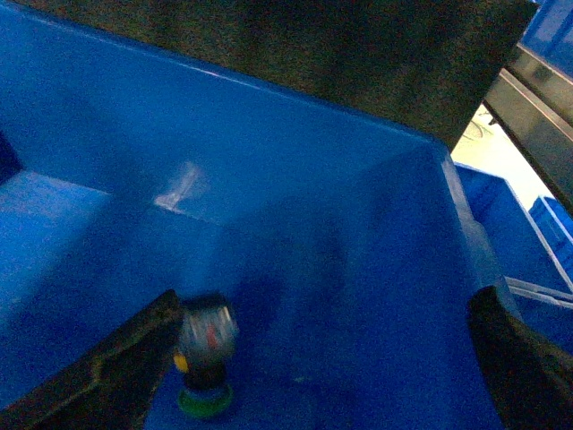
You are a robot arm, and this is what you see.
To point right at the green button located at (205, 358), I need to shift 7 centimeters to the left and 13 centimeters down.
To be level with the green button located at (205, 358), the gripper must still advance 8 centimeters.
